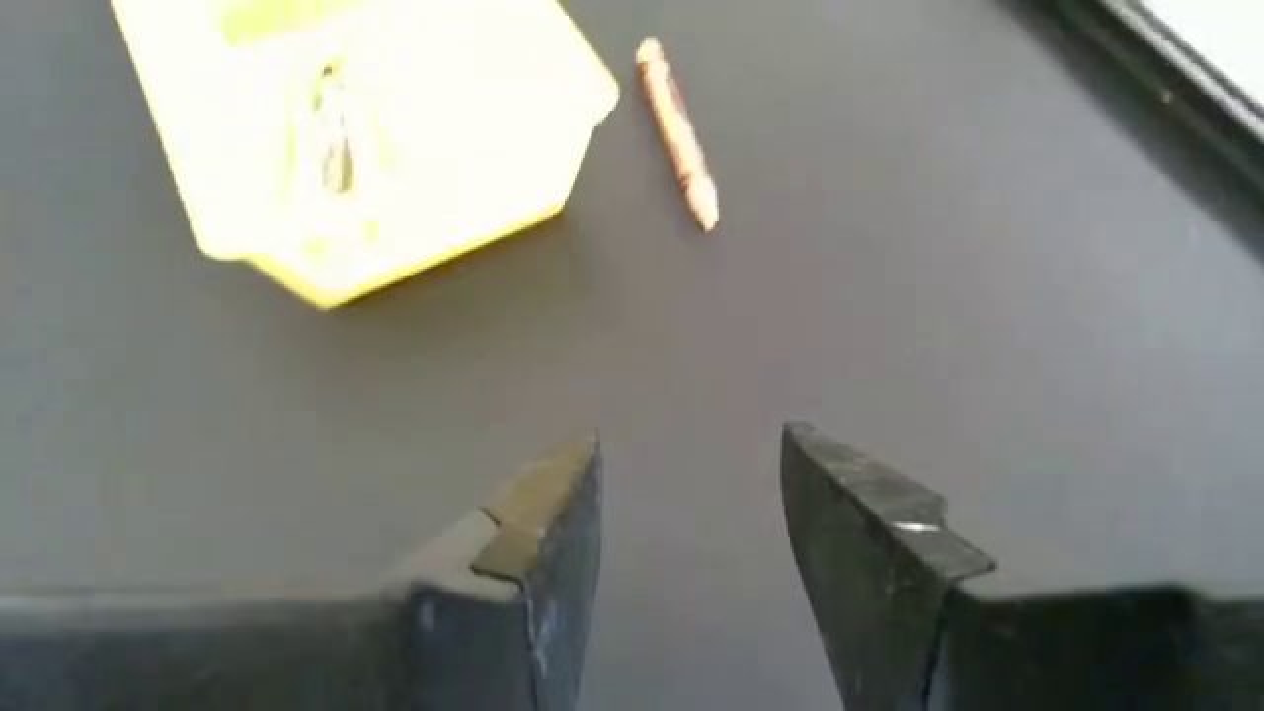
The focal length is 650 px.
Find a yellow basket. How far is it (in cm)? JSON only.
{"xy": [376, 125], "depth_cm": 24.1}
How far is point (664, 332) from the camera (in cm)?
21.9
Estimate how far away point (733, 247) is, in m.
0.24
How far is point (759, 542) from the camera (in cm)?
19.0
